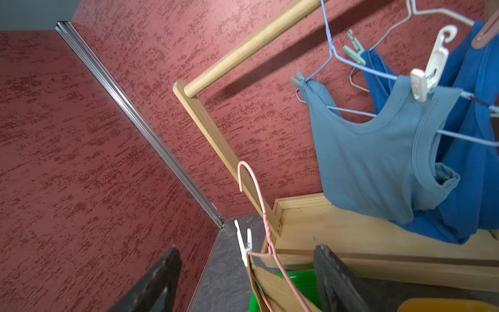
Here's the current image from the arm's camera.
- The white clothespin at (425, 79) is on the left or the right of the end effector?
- Right.
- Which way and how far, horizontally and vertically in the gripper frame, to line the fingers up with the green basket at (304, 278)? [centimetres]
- 13.6 cm to the right, 34.9 cm down.
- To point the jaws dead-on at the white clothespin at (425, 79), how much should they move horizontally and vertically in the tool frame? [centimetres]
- 19.7 cm to the right, 7.0 cm up.
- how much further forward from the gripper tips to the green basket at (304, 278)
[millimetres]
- 186 mm.
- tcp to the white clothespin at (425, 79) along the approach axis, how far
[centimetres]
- 14.5 cm.
